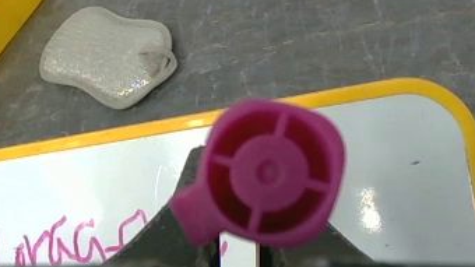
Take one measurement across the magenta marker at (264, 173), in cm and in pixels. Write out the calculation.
Actual size ≈ 1.7 cm
Edges: (199, 172), (342, 175)
Size in the image = √((342 - 199)² + (175 - 172)²) = 143 px
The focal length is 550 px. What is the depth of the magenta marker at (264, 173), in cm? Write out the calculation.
Distance = focal length · actual size / size in the image = 550 · 1.7 / 143 = 6.5 cm
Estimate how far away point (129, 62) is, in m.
0.499
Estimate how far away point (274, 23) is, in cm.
48.2
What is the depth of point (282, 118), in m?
0.065
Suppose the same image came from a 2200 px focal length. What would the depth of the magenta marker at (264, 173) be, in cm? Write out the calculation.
Distance = focal length · actual size / size in the image = 2200 · 1.7 / 143 = 26.2 cm
